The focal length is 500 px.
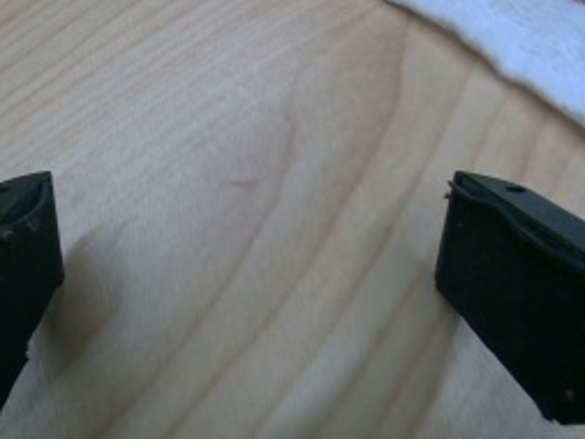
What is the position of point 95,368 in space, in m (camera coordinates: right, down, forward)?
(-0.036, 0.028, 0.089)

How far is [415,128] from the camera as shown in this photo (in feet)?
0.396

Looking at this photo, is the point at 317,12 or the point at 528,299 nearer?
the point at 528,299

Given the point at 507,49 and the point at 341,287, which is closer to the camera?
the point at 341,287

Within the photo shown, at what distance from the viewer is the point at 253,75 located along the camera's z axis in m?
0.120

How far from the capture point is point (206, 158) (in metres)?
0.109

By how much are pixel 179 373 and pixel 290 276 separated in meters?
0.029

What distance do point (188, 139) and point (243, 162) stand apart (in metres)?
0.014

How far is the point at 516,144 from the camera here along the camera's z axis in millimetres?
123

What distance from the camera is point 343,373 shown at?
0.096 metres

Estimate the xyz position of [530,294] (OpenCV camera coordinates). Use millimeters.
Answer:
(34, 11, 79)

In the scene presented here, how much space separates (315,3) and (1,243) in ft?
0.332

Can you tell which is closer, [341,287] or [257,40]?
[341,287]

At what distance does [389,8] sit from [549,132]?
0.050 meters

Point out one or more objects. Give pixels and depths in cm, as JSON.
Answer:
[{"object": "cloth", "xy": [581, 17], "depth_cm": 14.0}]

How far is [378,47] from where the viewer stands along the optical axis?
0.129 meters

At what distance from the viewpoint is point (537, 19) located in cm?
13.8

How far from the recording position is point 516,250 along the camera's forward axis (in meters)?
0.080
